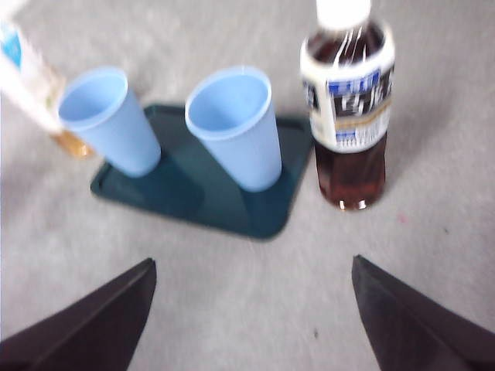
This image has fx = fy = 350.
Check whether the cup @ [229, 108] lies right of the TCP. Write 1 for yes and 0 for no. 0
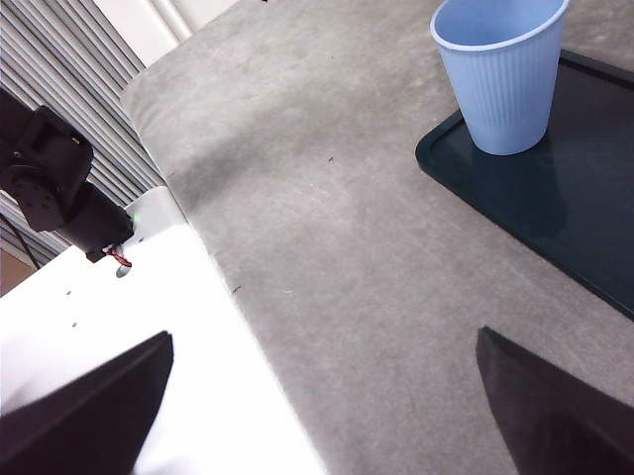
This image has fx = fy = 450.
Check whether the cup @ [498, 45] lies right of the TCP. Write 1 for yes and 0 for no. 1
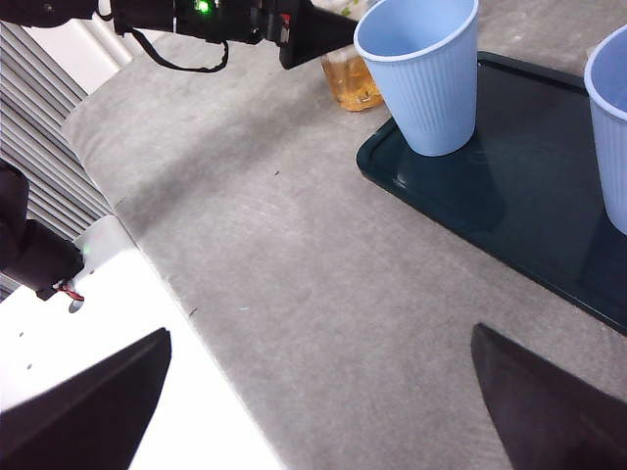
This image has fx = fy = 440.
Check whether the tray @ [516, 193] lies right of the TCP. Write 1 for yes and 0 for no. 1
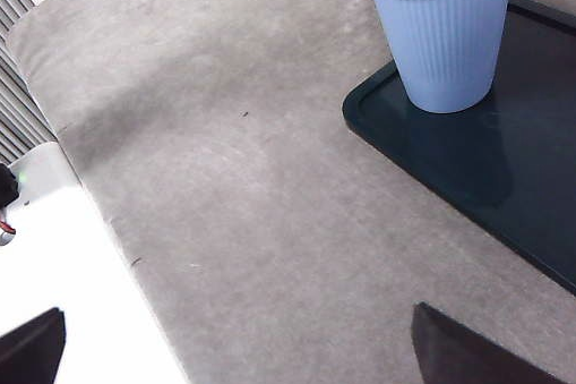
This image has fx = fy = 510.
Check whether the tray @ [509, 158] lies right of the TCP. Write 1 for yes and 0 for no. 1
